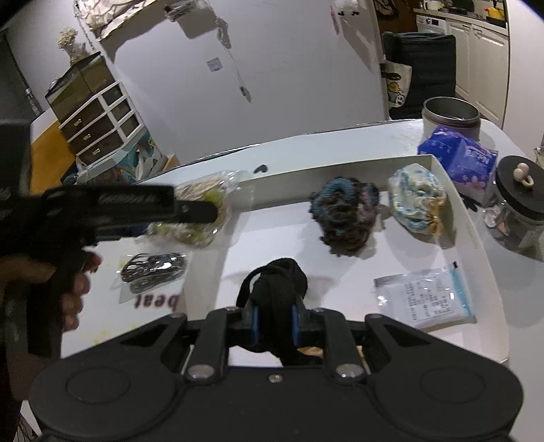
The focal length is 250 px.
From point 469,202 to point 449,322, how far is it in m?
0.181

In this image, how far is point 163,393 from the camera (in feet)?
0.144

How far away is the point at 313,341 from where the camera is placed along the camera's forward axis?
0.088 metres

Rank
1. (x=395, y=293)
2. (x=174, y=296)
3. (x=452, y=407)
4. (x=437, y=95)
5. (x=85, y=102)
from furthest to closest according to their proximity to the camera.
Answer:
(x=437, y=95) → (x=85, y=102) → (x=174, y=296) → (x=395, y=293) → (x=452, y=407)

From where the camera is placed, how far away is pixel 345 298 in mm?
258

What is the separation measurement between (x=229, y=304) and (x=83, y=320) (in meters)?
0.324

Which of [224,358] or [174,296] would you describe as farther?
[174,296]

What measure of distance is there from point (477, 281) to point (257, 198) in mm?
315

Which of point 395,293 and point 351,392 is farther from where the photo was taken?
point 395,293

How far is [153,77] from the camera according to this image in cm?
89.6

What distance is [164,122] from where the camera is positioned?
3.584 ft

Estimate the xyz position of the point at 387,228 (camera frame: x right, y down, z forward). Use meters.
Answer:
(0.137, -0.010, 0.295)

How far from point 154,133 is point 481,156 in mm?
1356

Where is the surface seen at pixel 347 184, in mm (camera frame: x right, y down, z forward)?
(82, -61, 285)

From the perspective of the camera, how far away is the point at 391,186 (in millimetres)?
294

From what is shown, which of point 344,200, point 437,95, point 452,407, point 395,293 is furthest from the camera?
point 437,95

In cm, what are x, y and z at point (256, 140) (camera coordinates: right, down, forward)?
(-10.0, -46.4, 116.0)

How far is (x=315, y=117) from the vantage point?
41.11 inches

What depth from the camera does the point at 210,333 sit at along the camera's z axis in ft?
0.244

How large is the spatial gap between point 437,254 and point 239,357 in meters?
0.252

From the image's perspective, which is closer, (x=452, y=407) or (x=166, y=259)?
(x=452, y=407)

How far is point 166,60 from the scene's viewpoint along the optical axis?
2.745 feet

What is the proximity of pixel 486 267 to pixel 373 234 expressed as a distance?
0.481 ft
